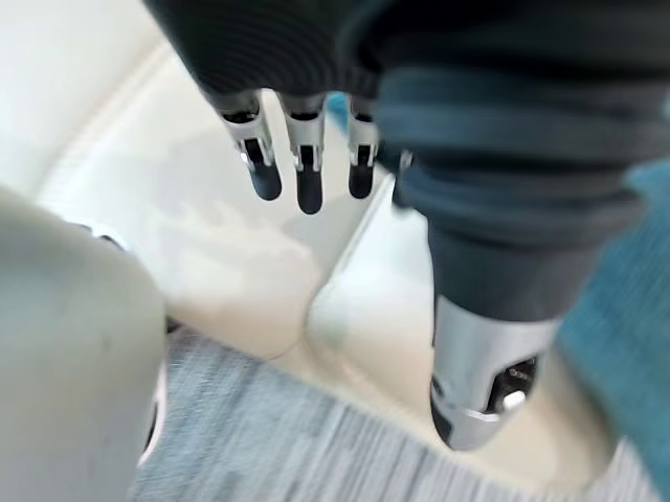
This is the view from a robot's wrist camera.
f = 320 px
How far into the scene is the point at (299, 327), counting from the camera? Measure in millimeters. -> I'd estimate 235 mm.
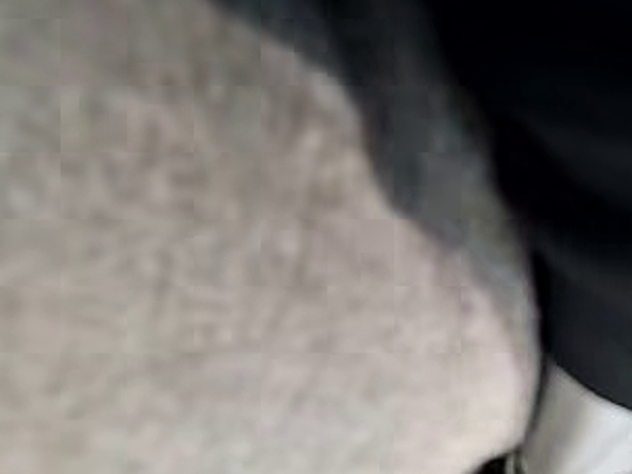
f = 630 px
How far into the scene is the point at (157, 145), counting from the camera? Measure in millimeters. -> I'd estimate 60 mm.
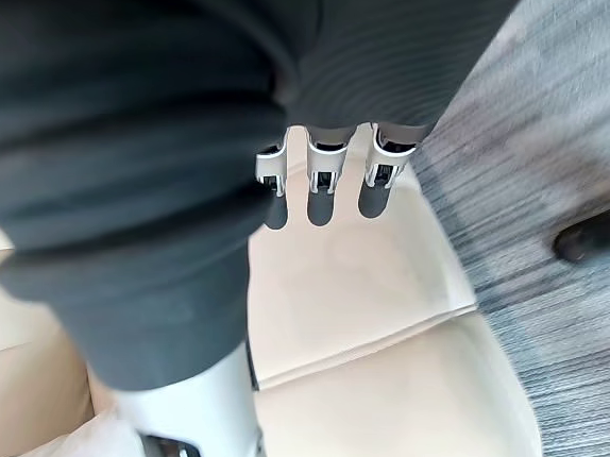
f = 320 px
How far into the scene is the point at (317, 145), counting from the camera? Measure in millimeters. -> I'd estimate 147 mm.
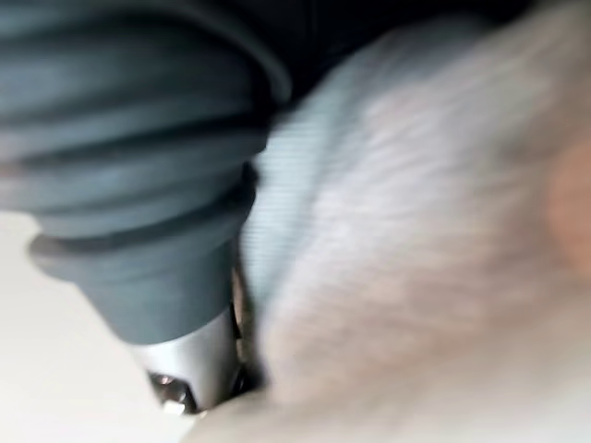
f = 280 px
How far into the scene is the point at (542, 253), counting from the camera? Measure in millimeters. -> I'd estimate 75 mm.
